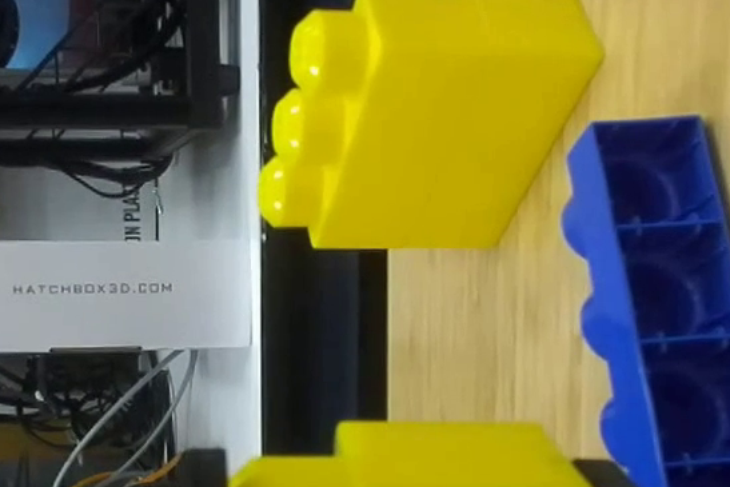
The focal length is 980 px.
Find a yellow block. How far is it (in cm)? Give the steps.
Location: (442, 75)
Edges: (274, 114), (562, 125)
Span in the image = √((562 − 274)² + (125 − 114)²) = 288 px
Physical span ≈ 10.3 cm
Distance from the camera = focal length × physical span ÷ span in the image = 980 × 10.3 ÷ 288 = 35.0 cm
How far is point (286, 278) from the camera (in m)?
0.66
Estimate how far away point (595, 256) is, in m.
0.28
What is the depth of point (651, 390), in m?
0.26
